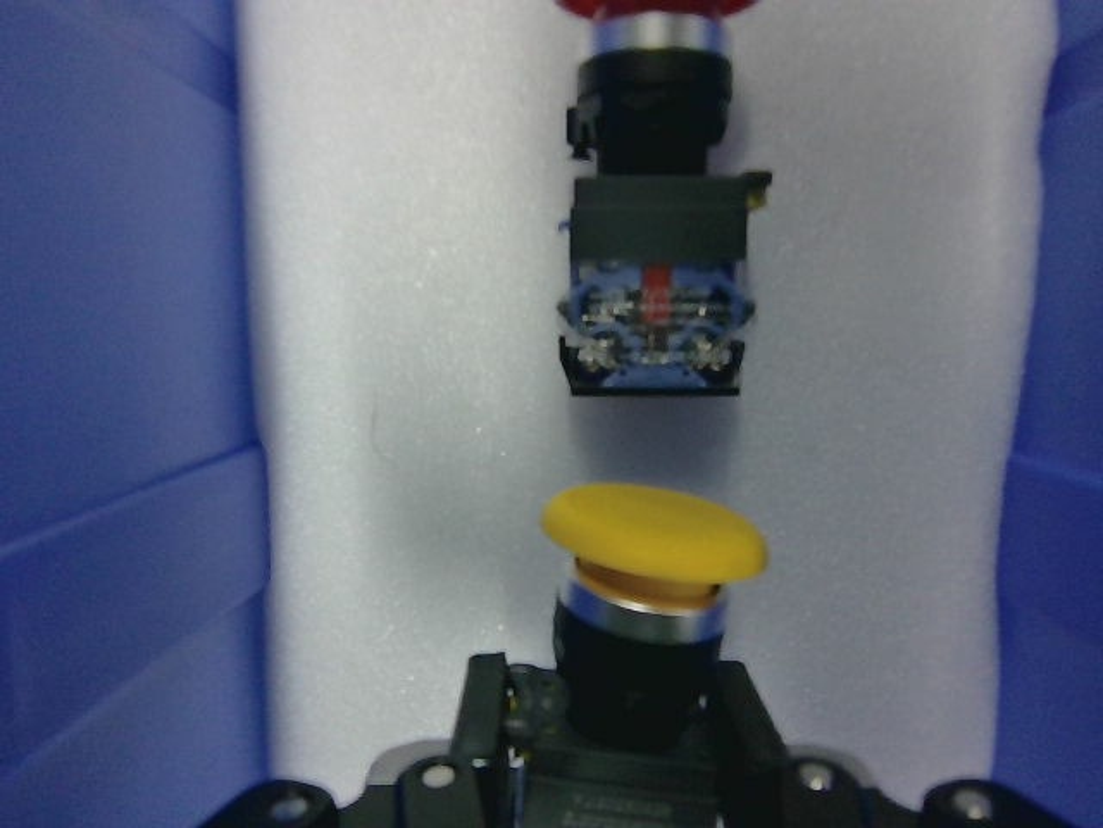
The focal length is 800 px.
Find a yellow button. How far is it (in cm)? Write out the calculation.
Location: (638, 530)
Opposite edges: (543, 513), (765, 553)
Span in pixels = sqrt((765 - 543)^2 + (553 - 513)^2) = 226 px
Actual span: about 4.0 cm
Depth = focal length * actual span / span in pixels = 800 * 4.0 / 226 = 14.2 cm
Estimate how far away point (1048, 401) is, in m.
0.169
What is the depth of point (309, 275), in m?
0.182
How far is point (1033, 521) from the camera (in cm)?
17.3
